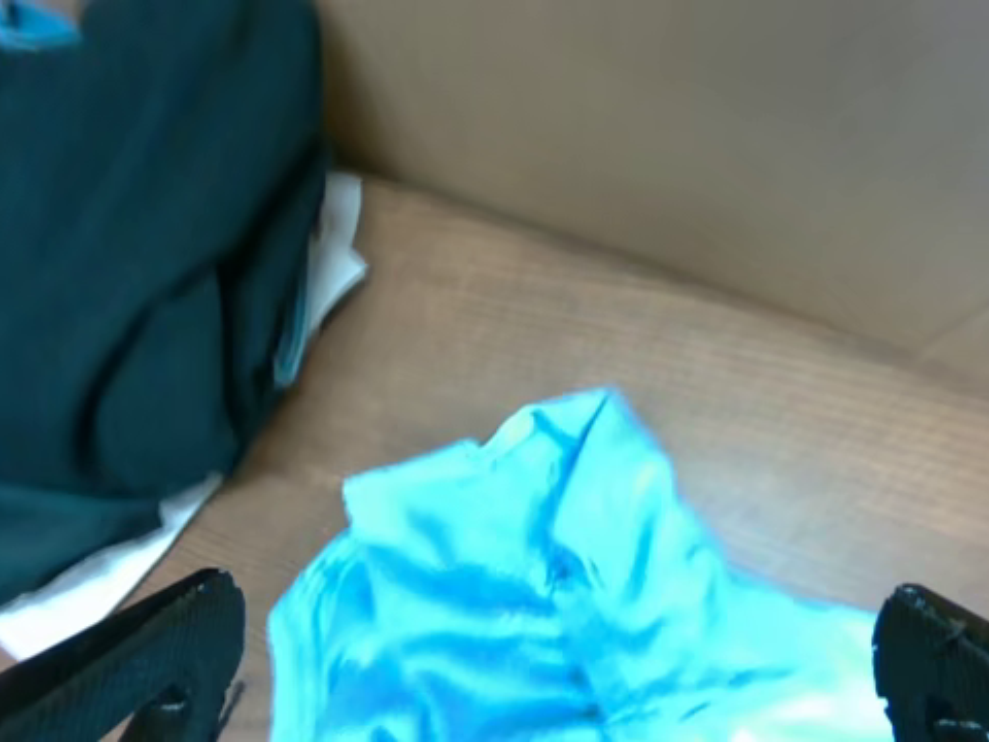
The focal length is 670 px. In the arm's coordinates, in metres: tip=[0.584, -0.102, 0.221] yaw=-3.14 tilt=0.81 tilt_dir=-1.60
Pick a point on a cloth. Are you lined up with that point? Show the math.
Cloth: at (106, 223)
Where the gripper would land if it went straight down: (544, 615)
Gap right in the picture ≈ -0.144 m
Gap up in the picture ≈ 0.116 m
Picture right, in the arm's axes = (cos(yaw), sin(yaw)) = (cos(-3.14), sin(-3.14)) = (-1.000, -0.002)
Picture up, in the arm's axes = (-sin(yaw), cos(yaw)) = (0.002, -1.000)
Move = gap right × picture right + gap up × picture up = -0.144 × (-1.000, -0.002) + 0.116 × (0.002, -1.000) = (0.144, -0.116) m
New position = tip + move = (0.584, -0.102) + (0.144, -0.116) = (0.728, -0.218) m
Distance to move = √(0.144² + (-0.116)²) = 0.185 m
Lined up (within 0.02 m)? 0.185 ≥ 0.02, so no
